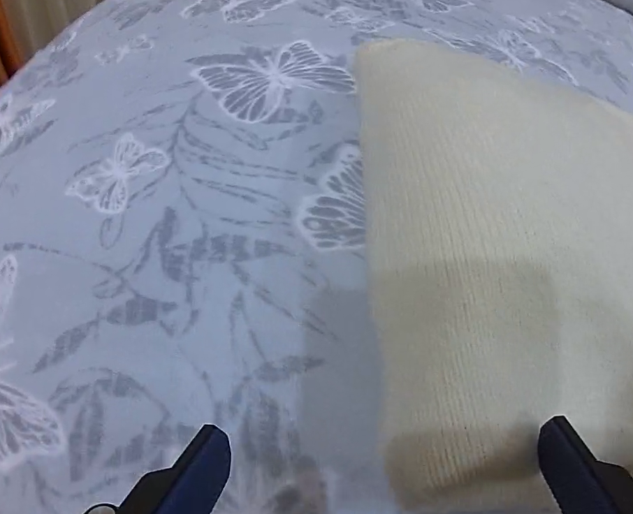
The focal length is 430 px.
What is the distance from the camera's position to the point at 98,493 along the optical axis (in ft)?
0.47

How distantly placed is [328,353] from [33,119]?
33.1 centimetres

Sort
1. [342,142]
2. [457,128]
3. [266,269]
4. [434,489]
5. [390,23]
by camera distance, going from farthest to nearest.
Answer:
1. [390,23]
2. [342,142]
3. [266,269]
4. [457,128]
5. [434,489]

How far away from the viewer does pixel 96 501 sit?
140 millimetres

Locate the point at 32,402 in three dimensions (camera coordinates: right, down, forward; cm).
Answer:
(-13.8, 6.2, 16.4)

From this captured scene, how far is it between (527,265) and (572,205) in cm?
4.3

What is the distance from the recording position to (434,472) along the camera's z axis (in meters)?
0.10

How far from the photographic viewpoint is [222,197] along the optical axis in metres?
0.24

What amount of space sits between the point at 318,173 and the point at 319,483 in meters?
0.17

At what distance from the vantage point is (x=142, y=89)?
32.0cm

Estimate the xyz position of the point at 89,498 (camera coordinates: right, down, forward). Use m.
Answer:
(-0.099, 0.095, 0.140)

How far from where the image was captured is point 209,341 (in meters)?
0.19

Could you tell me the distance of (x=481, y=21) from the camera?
0.46 m

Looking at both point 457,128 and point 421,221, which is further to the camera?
point 457,128

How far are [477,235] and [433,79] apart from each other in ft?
0.34

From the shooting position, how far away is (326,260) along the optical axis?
21.4 centimetres

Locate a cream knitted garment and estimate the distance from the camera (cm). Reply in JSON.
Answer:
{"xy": [536, 269], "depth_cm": 12.7}

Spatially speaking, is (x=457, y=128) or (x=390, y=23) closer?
(x=457, y=128)
